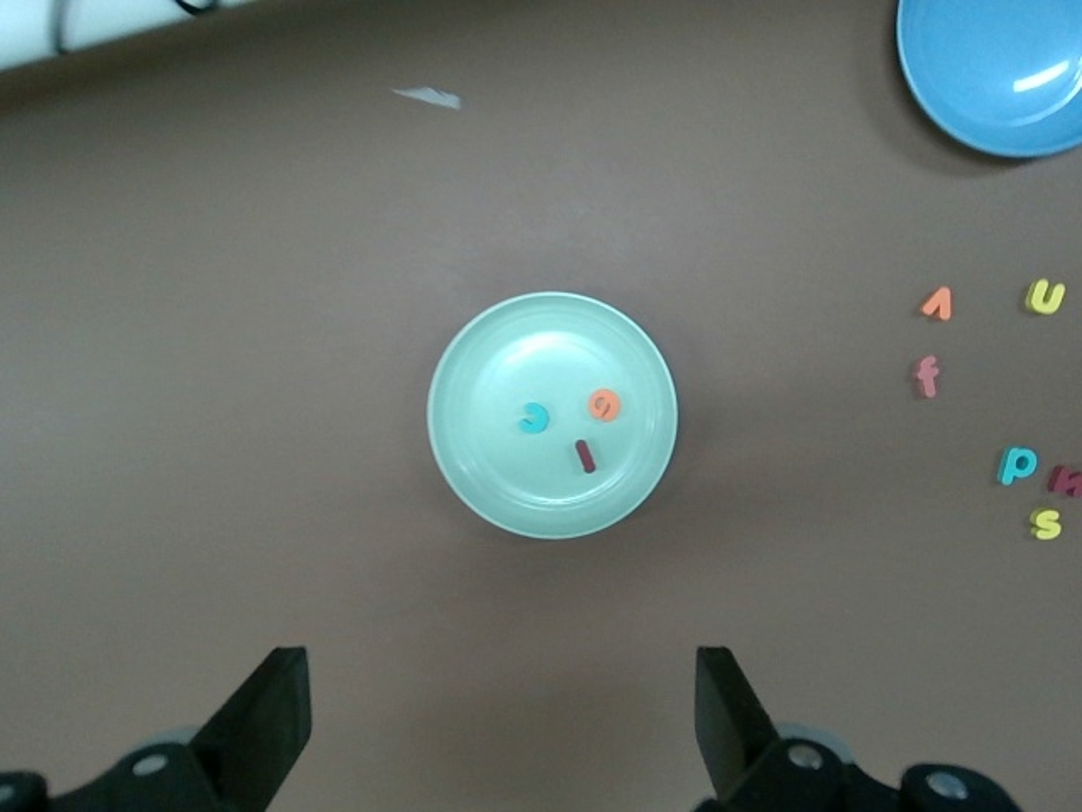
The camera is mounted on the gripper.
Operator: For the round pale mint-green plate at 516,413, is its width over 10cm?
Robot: Yes.
